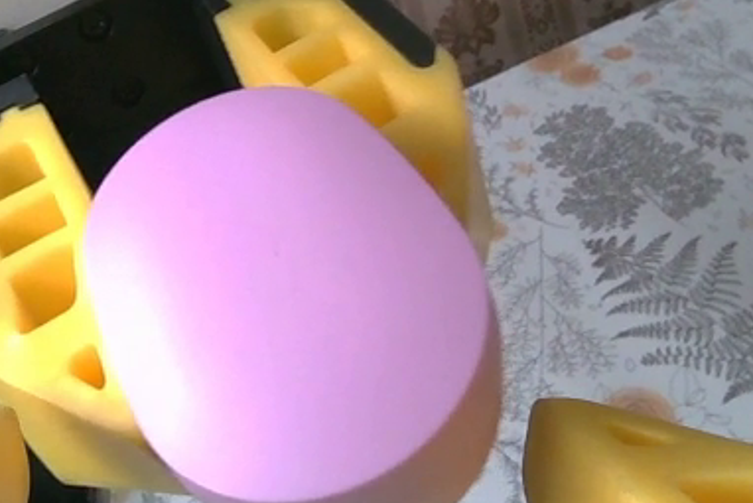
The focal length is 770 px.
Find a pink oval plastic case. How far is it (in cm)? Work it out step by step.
Pixel: (292, 302)
Edges: (133, 405), (467, 239)
Apparent size = √((467 - 133)² + (405 - 239)²) = 373 px
Physical size ≈ 3.7 cm
Distance = focal length · physical size / apparent size = 770 · 3.7 / 373 = 7.6 cm
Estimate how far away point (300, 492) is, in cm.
6.6
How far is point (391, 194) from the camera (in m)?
0.082
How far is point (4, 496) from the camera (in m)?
0.088
